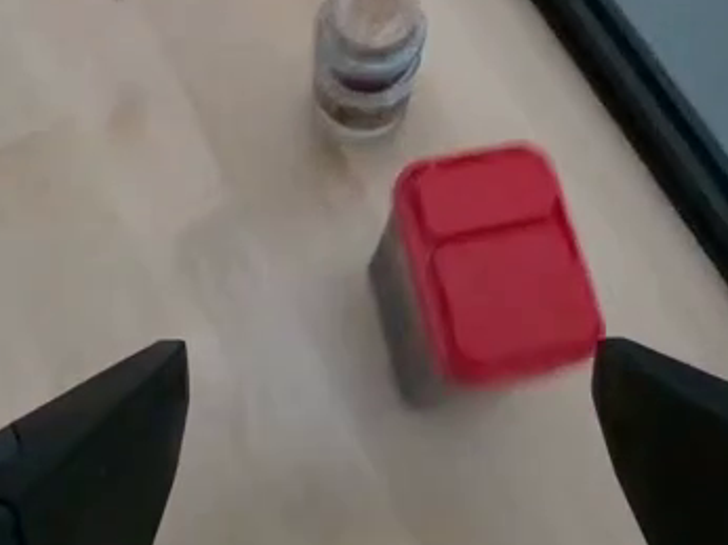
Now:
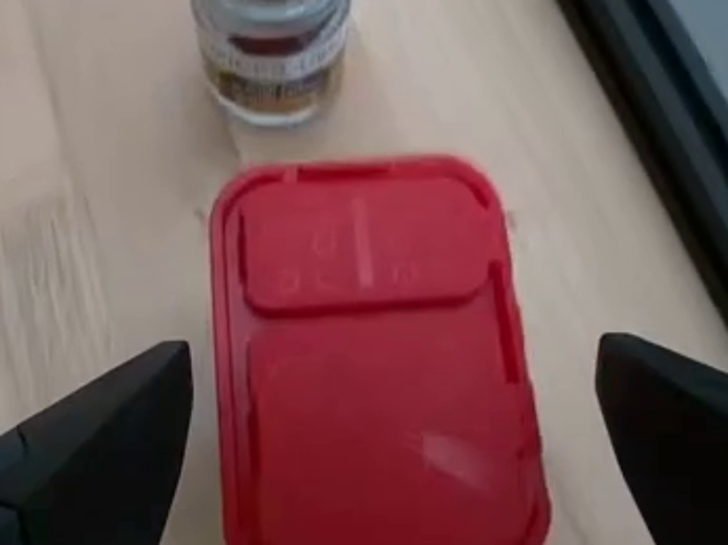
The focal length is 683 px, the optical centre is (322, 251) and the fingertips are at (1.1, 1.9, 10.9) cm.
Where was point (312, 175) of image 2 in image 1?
[443, 163]
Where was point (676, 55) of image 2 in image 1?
[628, 43]
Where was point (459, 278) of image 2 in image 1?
[540, 207]
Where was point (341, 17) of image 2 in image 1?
[417, 64]
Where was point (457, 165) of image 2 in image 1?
[528, 146]
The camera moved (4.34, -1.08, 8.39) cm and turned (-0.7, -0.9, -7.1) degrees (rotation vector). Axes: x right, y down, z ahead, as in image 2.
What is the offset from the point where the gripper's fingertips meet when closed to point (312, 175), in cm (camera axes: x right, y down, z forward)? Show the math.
Match in image 1: (443, 163)
Lens distortion: small
Corrected for the turn = (443, 163) rotated by (0.7, 0.9, 7.1) degrees = (465, 171)
Shift in x = 465 − 312 = 153 px
Pixels from centre = 465 − 322 = 143 px
Depth = (focal length × move right − pixels from centre × move ahead) / shift = (683 × 4.34 − 143 × 8.39) / 153 = (2964.22 − 1199.77) / 153 = 1764.45 / 153 = 11.5 cm
Right of the camera = (x − centre x) × depth / focal length = (312 − 322) × 11.5 / 683 = -0.2 cm
Down from the camera = (y − centre y) × depth / focal length = (175 − 251) × 11.5 / 683 = -1.3 cm
Offset = (right, down, depth) − fingertips = (-0.2, -1.3, 11.5) − (1.1, 1.9, 10.9) = (-1.3, -3.2, 0.6) cm
Between the fingers? no
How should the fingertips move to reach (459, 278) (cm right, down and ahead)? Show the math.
Match in image 1: (540, 207)
Lens distortion: small
Corrected for the turn = (540, 207) rotated by (0.7, 0.9, 7.1) degrees = (556, 227)
Shift in x = 556 − 459 = 97 px
Pixels from centre = 556 − 322 = 234 px
Depth = (focal length × move right − pixels from centre × move ahead) / shift = (683 × 4.34 − 234 × 8.39) / 97 = (2964.22 − 1963.26) / 97 = 1000.96 / 97 = 10.3 cm
Right of the camera = (x − centre x) × depth / focal length = (459 − 322) × 10.3 / 683 = 2.1 cm
Down from the camera = (y − centre y) × depth / focal length = (278 − 251) × 10.3 / 683 = 0.4 cm
Offset = (right, down, depth) − fingertips = (2.1, 0.4, 10.3) − (1.1, 1.9, 10.9) = (1.0, -1.5, -0.6) cm
Between the fingers? maybe
